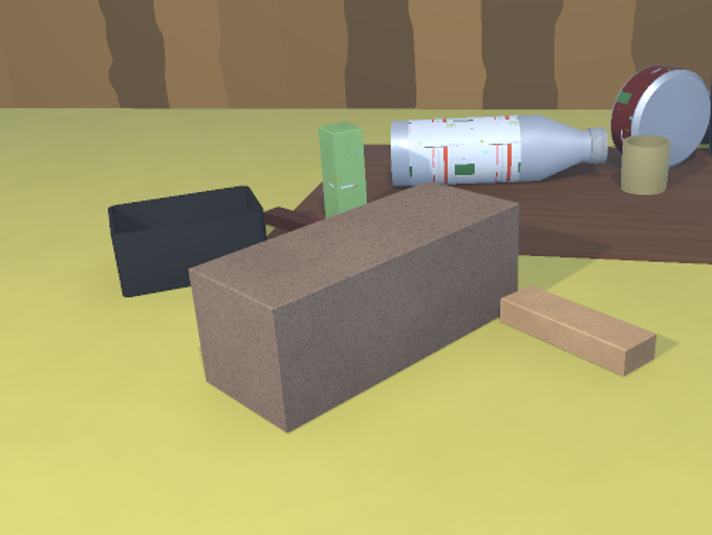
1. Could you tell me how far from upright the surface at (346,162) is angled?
0°.
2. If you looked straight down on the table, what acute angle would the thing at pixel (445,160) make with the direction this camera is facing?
84°.
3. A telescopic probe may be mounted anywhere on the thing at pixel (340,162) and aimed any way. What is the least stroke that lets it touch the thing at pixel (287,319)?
10.5 centimetres.
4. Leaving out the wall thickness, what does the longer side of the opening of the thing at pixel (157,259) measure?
9.7 centimetres.
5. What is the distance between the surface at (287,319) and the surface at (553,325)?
15.7 centimetres.
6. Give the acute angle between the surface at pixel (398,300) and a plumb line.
0°.
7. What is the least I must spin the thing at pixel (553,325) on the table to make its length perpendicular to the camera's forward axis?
53°.
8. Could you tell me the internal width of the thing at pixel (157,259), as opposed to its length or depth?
6.1 centimetres.
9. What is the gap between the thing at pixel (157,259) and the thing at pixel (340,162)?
6.1 centimetres.
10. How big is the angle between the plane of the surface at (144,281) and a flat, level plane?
90°.
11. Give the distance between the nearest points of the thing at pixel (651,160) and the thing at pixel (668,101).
1.0 centimetres.
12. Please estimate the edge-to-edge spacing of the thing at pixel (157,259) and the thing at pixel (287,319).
9.4 centimetres.
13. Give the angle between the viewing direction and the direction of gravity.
67°.
